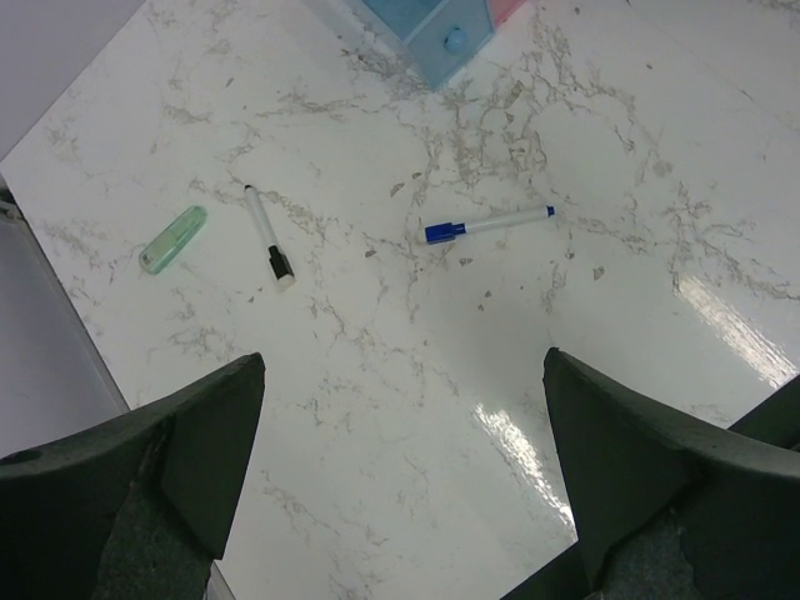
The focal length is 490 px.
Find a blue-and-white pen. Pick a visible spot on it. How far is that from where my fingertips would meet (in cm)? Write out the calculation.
Where the fingertips would meet: at (401, 363), depth ≈ 14.9 cm
Blue-and-white pen: at (445, 231), depth ≈ 40.6 cm
Forward = object depth − fingertip depth = 40.6 − 14.9 = 25.7 cm
Right of the fingertips ≈ 3.4 cm
Down from the fingertips ≈ -7.6 cm
Distance = √(forward² + right² + down²) = √(25.7² + 3.4² + (-7.6)²) = 27.0 cm
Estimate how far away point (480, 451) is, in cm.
38.5
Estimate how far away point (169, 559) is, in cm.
9.0
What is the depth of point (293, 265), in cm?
45.6
